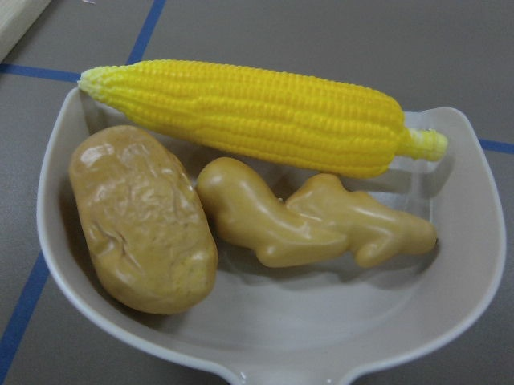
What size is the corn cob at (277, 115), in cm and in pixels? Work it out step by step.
Actual size ≈ 21.2 cm
Edges: (80, 78), (445, 148)
Apparent size = √((445 - 80)² + (148 - 78)²) = 372 px
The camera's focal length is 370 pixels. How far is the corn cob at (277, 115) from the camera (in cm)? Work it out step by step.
Distance from the camera = focal length × actual size / apparent size = 370 × 21.2 / 372 = 21.1 cm
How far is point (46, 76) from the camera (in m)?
0.28
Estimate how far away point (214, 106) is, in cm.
19.7
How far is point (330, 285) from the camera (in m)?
0.21
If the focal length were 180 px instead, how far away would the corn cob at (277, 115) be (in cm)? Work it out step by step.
Distance from the camera = focal length × actual size / apparent size = 180 × 21.2 / 372 = 10.3 cm
